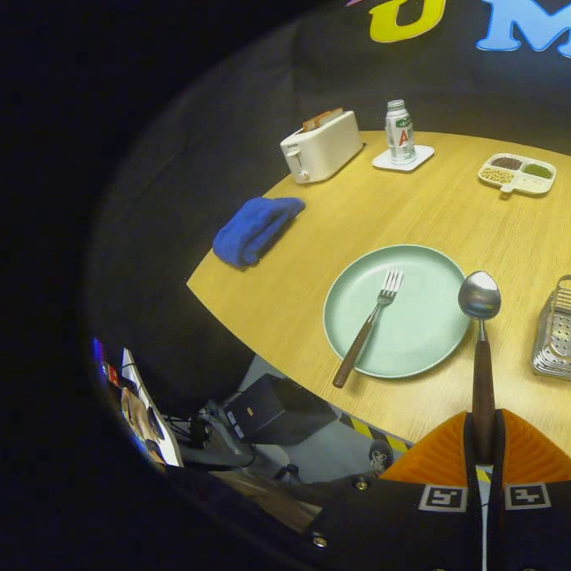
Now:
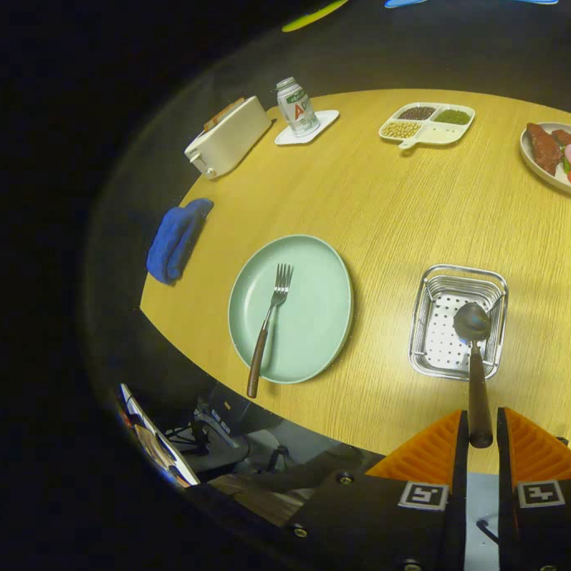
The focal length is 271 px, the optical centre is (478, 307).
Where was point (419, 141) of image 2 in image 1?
[515, 187]
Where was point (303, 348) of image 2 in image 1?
[405, 348]
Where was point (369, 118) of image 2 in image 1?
[464, 160]
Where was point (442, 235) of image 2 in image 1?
[543, 267]
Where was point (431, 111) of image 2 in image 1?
[519, 163]
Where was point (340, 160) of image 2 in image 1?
[444, 193]
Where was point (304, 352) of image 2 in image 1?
[404, 352]
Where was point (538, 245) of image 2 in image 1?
out of view
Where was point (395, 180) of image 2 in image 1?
[499, 218]
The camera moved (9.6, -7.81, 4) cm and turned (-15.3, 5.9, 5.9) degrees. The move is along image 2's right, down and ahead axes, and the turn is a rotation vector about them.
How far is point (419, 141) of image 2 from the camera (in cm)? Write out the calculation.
Same point in image 1: (515, 187)
Lens distortion: too large to triangulate
Estimated depth ≈ 36.9 cm
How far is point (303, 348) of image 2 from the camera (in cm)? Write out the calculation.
Same point in image 1: (405, 348)
Lens distortion: too large to triangulate
Estimated depth ≈ 29.2 cm
